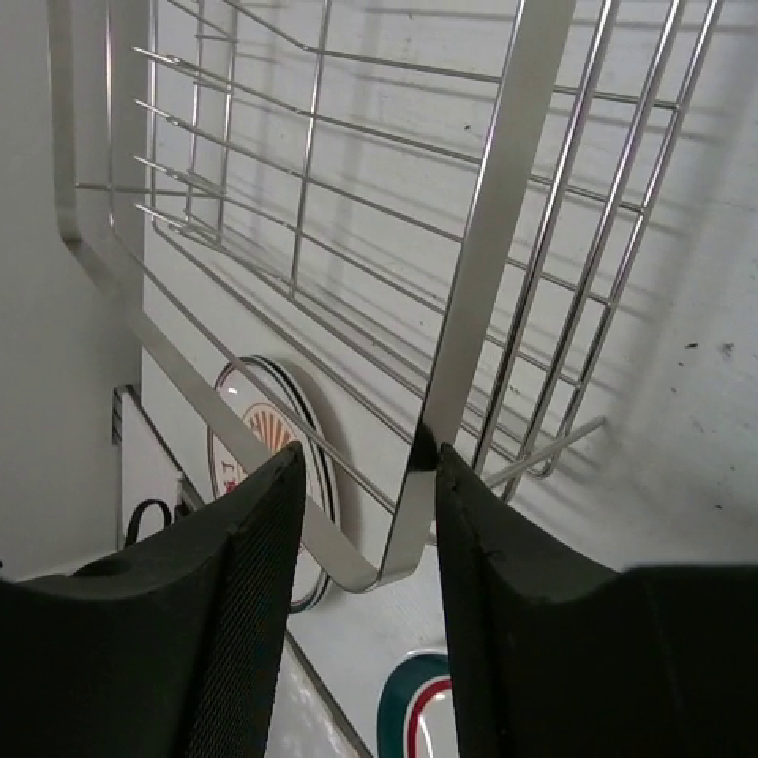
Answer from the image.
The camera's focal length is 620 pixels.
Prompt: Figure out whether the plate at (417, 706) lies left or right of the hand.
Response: right

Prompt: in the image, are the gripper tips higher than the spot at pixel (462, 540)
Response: yes

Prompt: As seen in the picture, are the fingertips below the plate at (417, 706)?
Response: no

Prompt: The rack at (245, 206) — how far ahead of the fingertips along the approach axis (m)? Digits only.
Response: 0.30

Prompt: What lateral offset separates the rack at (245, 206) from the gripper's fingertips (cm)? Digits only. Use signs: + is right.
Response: -10

